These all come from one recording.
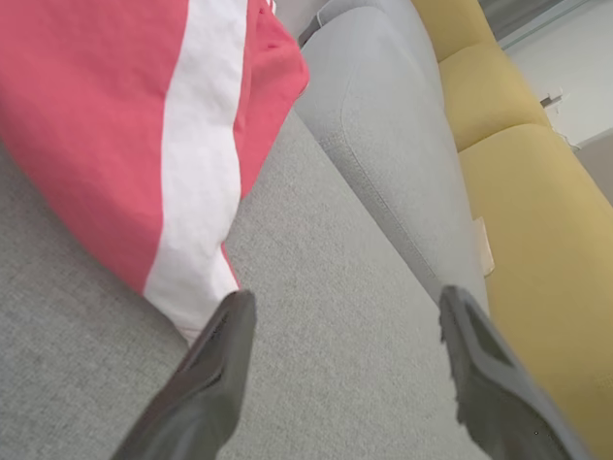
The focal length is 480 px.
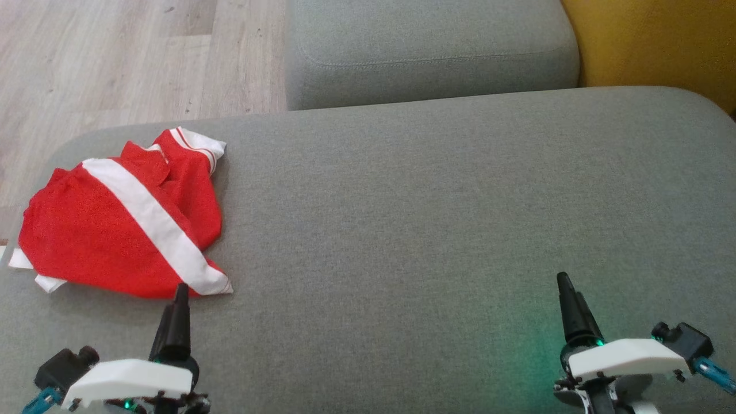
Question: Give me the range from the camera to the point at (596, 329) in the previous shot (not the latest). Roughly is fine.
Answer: I'd say 0.82 m.

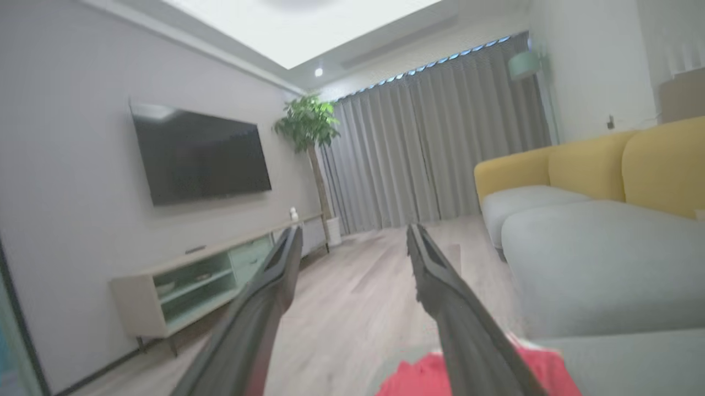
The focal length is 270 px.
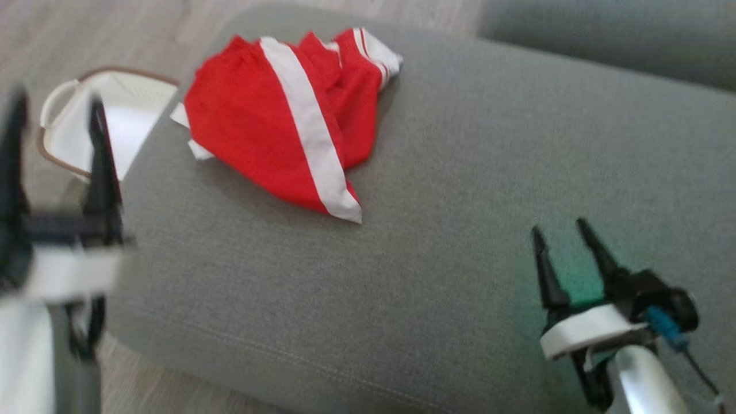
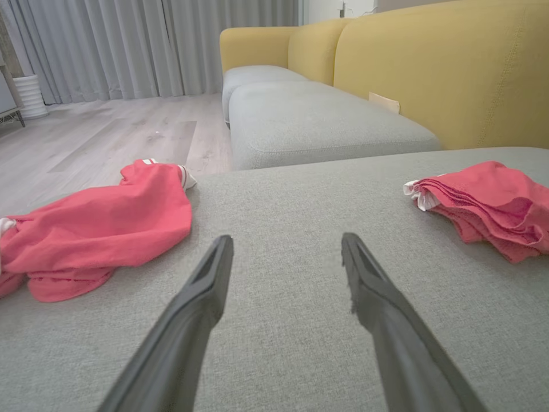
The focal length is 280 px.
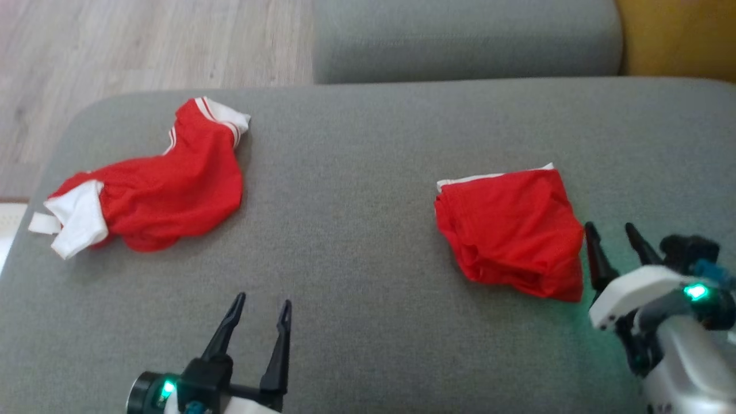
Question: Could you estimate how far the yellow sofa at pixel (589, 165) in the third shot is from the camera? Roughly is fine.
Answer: That's 1.62 m.

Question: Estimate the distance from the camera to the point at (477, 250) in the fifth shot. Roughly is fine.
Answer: Somewhere near 0.27 m.

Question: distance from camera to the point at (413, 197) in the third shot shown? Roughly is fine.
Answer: 3.95 m or so.

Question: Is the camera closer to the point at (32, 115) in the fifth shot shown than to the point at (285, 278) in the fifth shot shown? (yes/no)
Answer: no

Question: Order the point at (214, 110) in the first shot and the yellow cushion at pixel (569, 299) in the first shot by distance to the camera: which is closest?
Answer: the point at (214, 110) in the first shot

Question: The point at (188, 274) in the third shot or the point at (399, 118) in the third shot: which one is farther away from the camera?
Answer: The point at (399, 118) in the third shot is the more distant one.

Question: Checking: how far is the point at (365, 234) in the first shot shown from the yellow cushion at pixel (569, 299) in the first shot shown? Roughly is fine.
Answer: 0.69 m

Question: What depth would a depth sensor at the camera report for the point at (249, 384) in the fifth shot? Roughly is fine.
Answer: Depth: 0.18 m.

